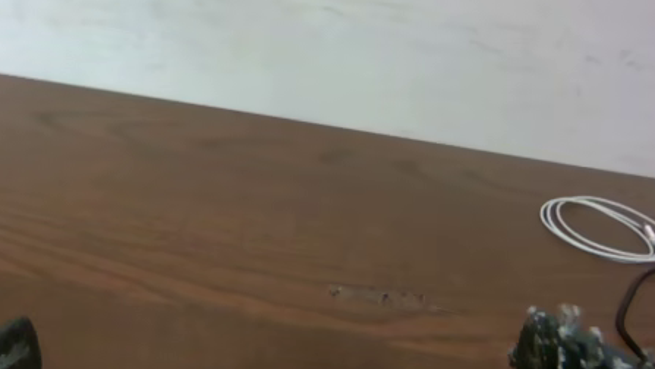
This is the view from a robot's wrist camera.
am i right that the surface at (408, 110) is further from camera than the surface at (607, 255)
(yes/no) Answer: yes
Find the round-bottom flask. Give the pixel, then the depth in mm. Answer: I don't see the round-bottom flask anywhere in the frame.
Which is nearer to us in this shot, the surface at (279, 325) or the surface at (619, 325)? Answer: The surface at (279, 325), it seems.
Can you see whether the dark curve or the surface at (430, 47) is farther from the camera? Answer: The surface at (430, 47) is the farther one.
